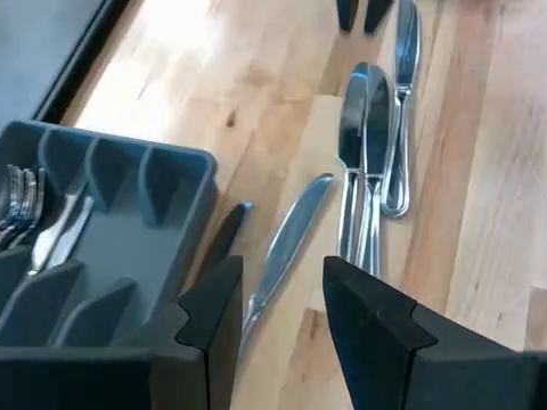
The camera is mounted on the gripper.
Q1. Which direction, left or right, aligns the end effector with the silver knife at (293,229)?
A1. right

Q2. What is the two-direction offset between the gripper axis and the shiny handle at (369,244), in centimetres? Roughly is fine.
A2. right: 7 and down: 6

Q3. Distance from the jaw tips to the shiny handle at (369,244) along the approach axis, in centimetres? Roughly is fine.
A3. 14

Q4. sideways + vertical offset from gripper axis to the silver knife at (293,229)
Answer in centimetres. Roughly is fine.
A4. right: 2 and down: 6

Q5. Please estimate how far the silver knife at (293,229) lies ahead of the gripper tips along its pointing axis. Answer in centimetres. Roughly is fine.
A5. 17

